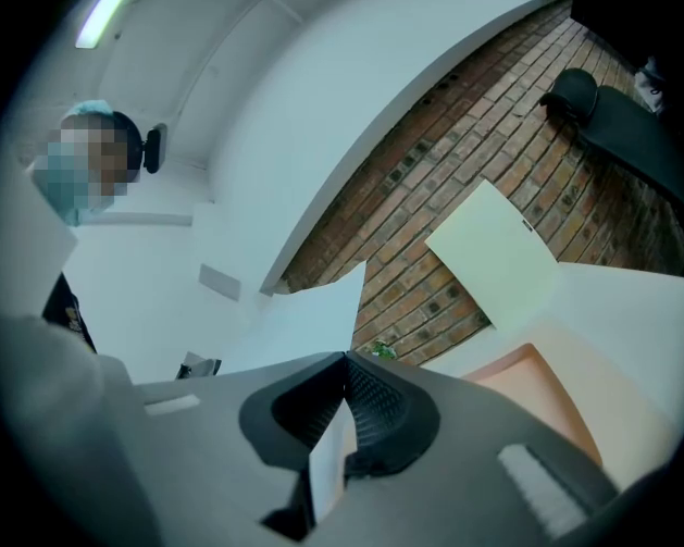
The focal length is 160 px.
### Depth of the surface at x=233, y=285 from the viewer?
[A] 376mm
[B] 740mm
B

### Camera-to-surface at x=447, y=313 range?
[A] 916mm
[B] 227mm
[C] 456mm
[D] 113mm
C

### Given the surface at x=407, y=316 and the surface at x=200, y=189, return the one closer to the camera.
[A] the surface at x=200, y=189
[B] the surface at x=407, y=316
B

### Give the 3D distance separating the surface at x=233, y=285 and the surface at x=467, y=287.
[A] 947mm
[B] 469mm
A

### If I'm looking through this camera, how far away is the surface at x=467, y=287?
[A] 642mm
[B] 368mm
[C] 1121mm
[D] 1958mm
B

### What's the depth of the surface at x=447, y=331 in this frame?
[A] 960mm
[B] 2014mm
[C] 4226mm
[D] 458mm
D

